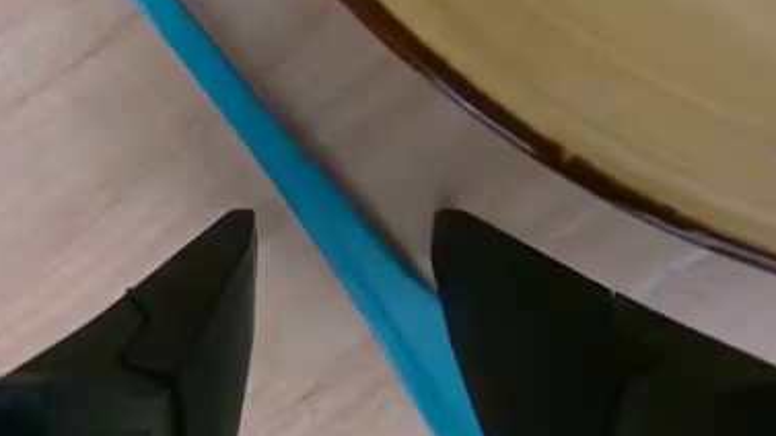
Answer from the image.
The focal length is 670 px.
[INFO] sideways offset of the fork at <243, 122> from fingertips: 0.017 metres to the left
